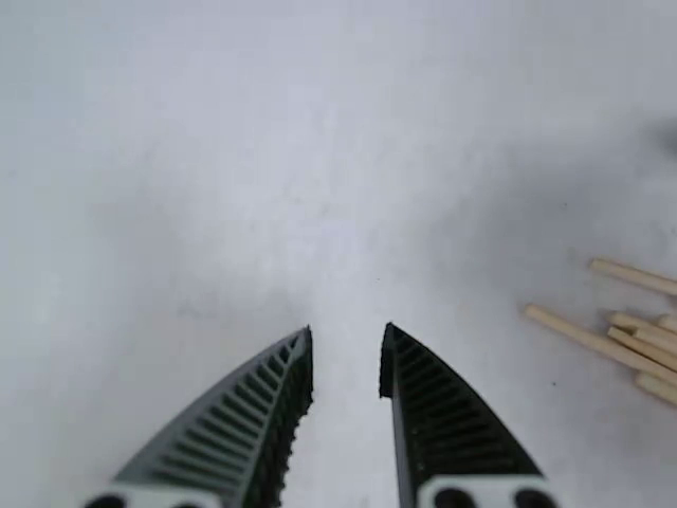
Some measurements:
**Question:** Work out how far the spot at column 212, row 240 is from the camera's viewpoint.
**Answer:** Approximately 187 mm.

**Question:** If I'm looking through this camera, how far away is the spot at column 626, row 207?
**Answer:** Estimated at 176 mm.

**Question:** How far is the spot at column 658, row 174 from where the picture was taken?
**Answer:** It's 178 mm away.

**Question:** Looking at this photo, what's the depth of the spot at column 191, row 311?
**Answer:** The spot at column 191, row 311 sits about 179 mm away.

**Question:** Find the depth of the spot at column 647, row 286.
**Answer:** 165 mm, roughly.

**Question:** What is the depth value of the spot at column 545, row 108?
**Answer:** Close to 189 mm.

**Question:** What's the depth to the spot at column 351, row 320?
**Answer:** The depth is 173 mm.

